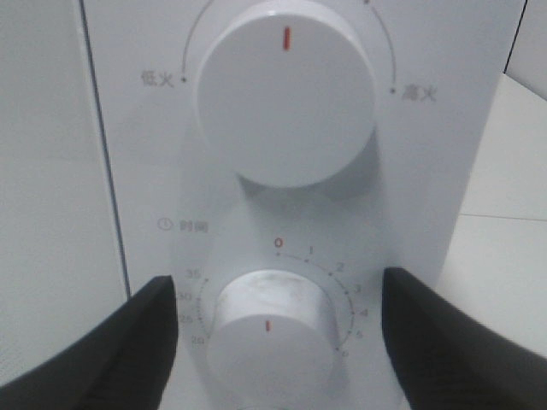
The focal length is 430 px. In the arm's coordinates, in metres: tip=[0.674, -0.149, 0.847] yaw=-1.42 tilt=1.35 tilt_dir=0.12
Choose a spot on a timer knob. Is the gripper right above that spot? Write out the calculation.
Timer knob: pixel (269, 328)
Where the gripper would land: (274, 300)
Gap right in the image ≈ -0.002 m
Gap up in the image ≈ -0.009 m
Image right, in the arm's axes = (cos(yaw), sin(yaw)) = (cos(-1.42), sin(-1.42)) = (0.150, -0.989)
Image up, in the arm's axes = (-sin(yaw), cos(yaw)) = (0.989, 0.150)
Move = gap right · image right + gap up · image up = -0.002 · (0.150, -0.989) + (-0.009) · (0.989, 0.150) = (-0.009, 0.001) m
Goal = tip + move = (0.674, -0.149) + (-0.009, 0.001) = (0.665, -0.148) m
Distance to move = √((-0.009)² + 0.001²) = 0.009 m
Lined up (within 0.02 m)? 0.009 < 0.02, so yes
